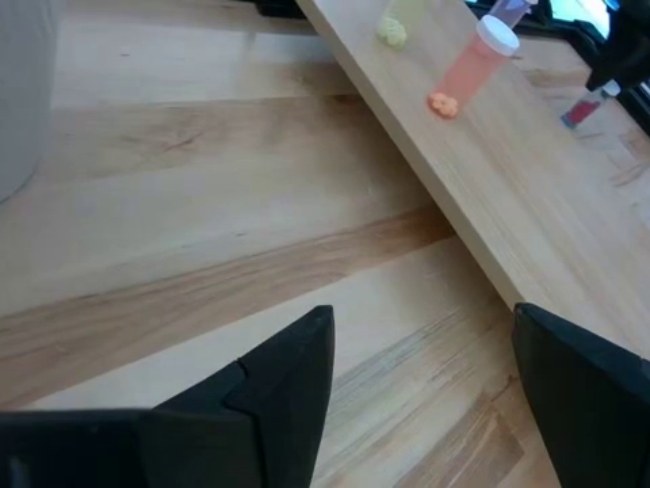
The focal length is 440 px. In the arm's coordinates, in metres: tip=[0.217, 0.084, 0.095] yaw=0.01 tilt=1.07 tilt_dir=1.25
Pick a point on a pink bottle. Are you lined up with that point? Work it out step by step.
Pink bottle: at (494, 42)
Where the gripper would land, going straight down: (274, 424)
Error right in the picture ≈ 0.062 m
Error up in the picture ≈ 0.192 m
Picture right, in the arm's axes = (cos(yaw), sin(yaw)) = (cos(0.01), sin(0.01)) = (1.000, 0.010)
Picture up, in the arm's axes = (-sin(yaw), cos(yaw)) = (-0.010, 1.000)
Move = error right × picture right + error up × picture up = 0.062 × (1.000, 0.010) + 0.192 × (-0.010, 1.000) = (0.060, 0.193) m
Target = tip + move = (0.217, 0.084) + (0.060, 0.193) = (0.277, 0.277) m
Length of the move = √(0.060² + 0.193²) = 0.202 m
Lined up (within 0.02 m)? 0.202 ≥ 0.02, so no
